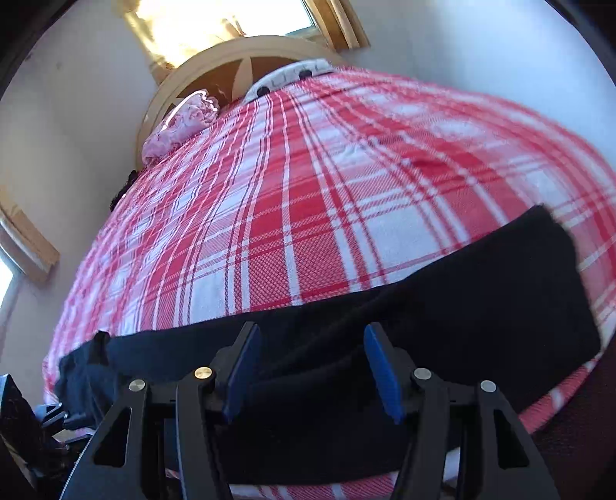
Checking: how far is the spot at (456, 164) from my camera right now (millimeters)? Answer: 180 mm
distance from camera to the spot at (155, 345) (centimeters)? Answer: 19.0 cm
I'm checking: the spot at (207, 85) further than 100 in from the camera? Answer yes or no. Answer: no
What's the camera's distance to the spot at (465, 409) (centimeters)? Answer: 5.7 cm
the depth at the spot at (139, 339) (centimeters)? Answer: 20.4 cm
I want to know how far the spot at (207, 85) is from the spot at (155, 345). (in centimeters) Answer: 184.6 cm
